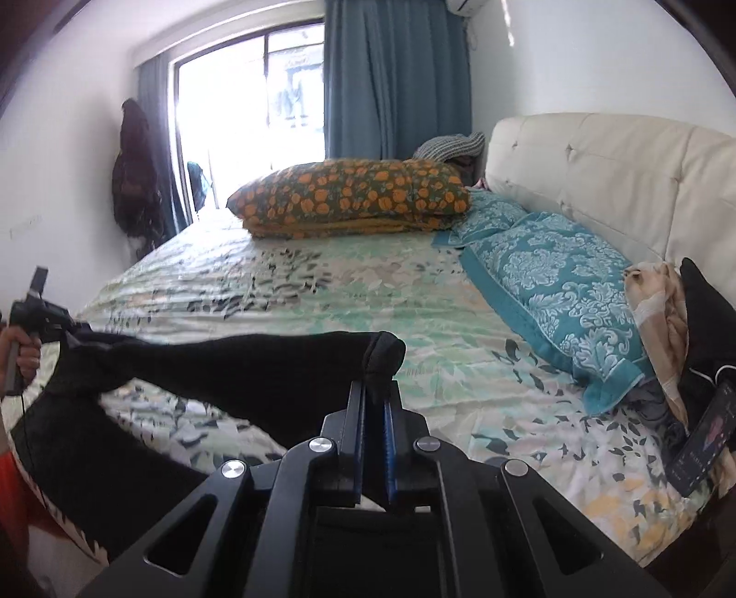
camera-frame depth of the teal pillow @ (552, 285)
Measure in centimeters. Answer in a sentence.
Seen from the camera, the teal pillow @ (552, 285) lies at a depth of 47 centimeters.
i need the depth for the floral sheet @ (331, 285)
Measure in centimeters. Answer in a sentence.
The floral sheet @ (331, 285) has a depth from the camera of 74 centimeters.
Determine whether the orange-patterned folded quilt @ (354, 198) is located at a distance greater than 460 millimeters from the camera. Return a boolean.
true
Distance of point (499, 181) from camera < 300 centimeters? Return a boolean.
true
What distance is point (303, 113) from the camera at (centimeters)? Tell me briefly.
Point (303, 113) has a depth from the camera of 240 centimeters.
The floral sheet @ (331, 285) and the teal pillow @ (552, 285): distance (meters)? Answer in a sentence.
Measured point to point, the floral sheet @ (331, 285) and the teal pillow @ (552, 285) are 0.53 meters apart.
